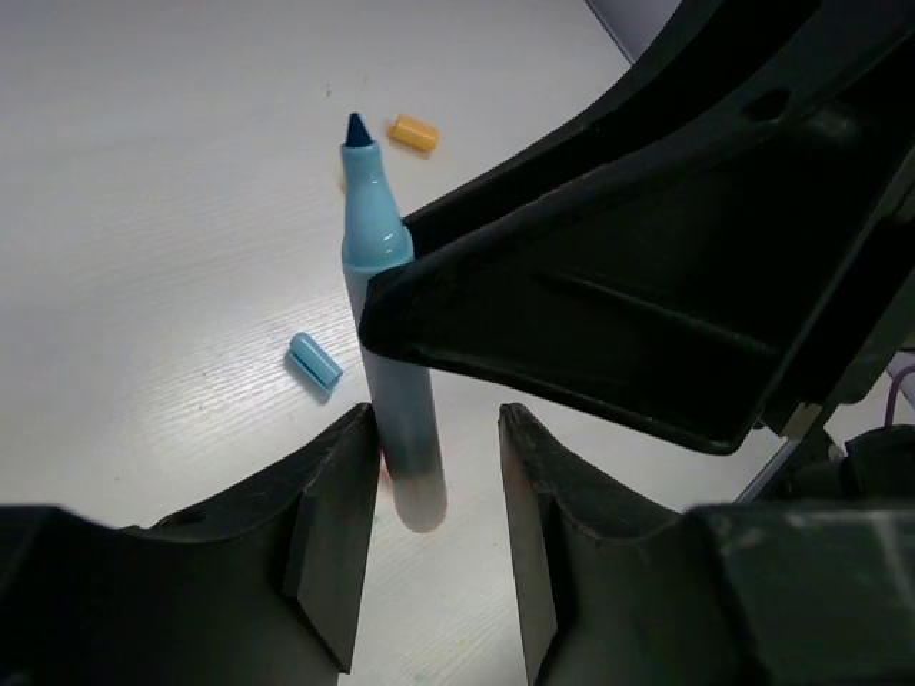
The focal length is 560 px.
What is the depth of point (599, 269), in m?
0.103
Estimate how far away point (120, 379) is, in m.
0.332
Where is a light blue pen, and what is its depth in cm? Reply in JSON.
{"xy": [376, 236], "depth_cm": 10.7}
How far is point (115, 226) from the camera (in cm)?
36.5
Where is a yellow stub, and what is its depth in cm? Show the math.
Location: (411, 132)
Endpoints: (393, 125), (437, 142)
Span in the image = √((437 - 393)² + (142 - 125)²) = 47 px
Actual span ≈ 4.1 cm
Depth = focal length · actual span / span in the image = 560 · 4.1 / 47 = 48.9 cm
